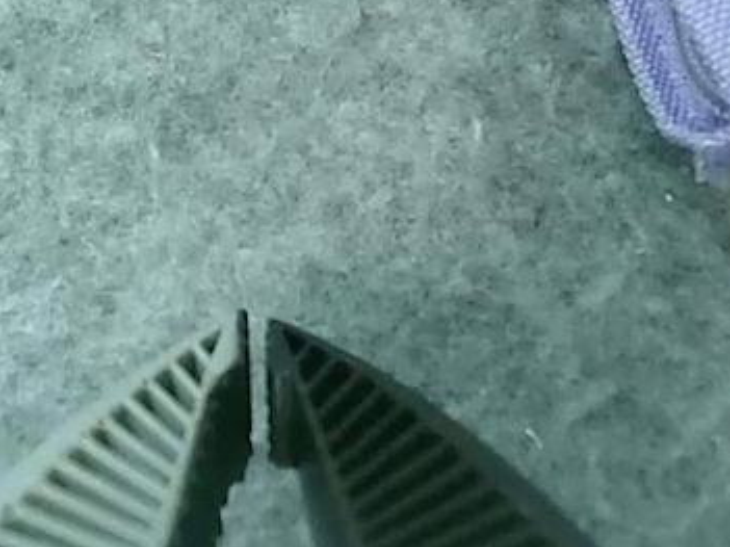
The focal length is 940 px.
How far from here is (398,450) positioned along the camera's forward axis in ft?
0.351

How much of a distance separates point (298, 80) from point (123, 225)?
0.038 metres

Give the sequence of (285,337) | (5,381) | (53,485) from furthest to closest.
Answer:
(5,381) → (285,337) → (53,485)

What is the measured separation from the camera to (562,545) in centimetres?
9.2

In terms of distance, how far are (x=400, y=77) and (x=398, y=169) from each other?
1.6 centimetres

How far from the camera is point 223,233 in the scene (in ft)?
0.506

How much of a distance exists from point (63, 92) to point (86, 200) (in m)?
0.020

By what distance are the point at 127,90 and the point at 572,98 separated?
3.00 inches

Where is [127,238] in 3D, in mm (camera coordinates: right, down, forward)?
(-39, -6, 153)

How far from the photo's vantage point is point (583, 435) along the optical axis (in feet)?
0.497

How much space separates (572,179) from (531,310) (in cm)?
2.3

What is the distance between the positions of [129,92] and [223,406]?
67 millimetres

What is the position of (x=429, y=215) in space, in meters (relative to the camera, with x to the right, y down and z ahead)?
(0.011, -0.010, 0.156)

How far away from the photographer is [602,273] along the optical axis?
0.511ft

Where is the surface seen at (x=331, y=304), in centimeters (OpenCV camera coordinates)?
(-0.5, 0.5, 15.3)

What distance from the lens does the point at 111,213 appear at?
15.4 centimetres

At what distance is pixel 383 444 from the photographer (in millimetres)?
108

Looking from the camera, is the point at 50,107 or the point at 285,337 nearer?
the point at 285,337

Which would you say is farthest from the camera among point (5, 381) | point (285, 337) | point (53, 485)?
point (5, 381)

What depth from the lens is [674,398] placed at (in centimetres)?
15.3

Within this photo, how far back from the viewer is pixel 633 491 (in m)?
0.151

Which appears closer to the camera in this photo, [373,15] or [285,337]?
[285,337]

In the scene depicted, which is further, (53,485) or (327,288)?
(327,288)
